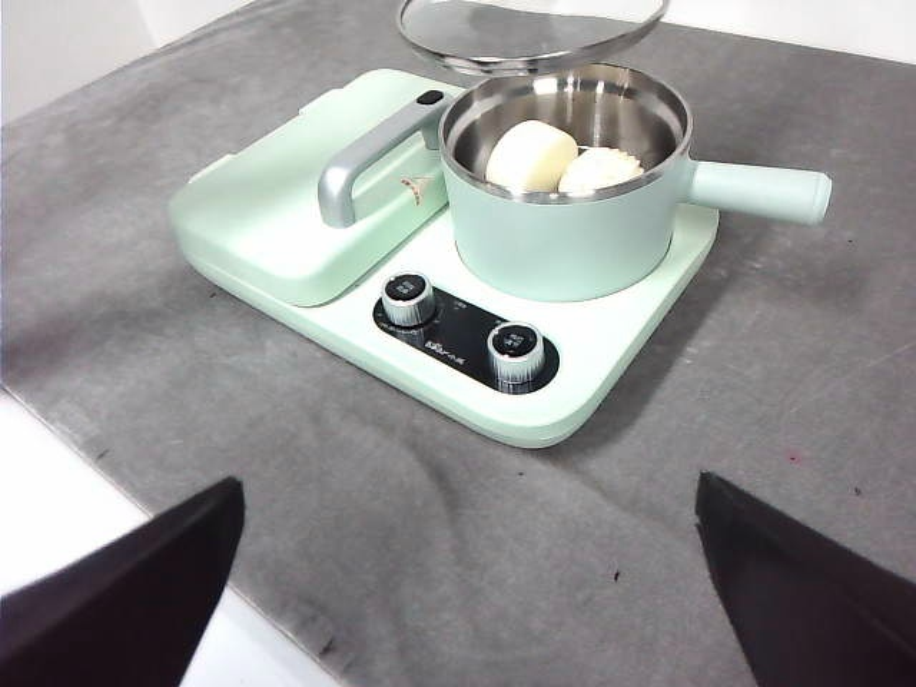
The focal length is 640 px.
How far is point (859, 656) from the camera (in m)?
0.078
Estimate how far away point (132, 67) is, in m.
0.865
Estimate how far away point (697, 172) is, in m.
0.394
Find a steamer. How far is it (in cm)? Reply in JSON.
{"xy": [573, 213], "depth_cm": 36.6}
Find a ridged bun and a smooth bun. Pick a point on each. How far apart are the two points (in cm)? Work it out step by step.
Ridged bun: at (598, 171), depth ≈ 39.7 cm
Smooth bun: at (530, 156), depth ≈ 41.4 cm
Difference across the image ≈ 4.3 cm
Depth difference = 41.4 - 39.7 = 1.7 cm
Straight-line distance = √(difference across the image² + depth difference²) = √(4.3² + 1.7²) = 4.6 cm
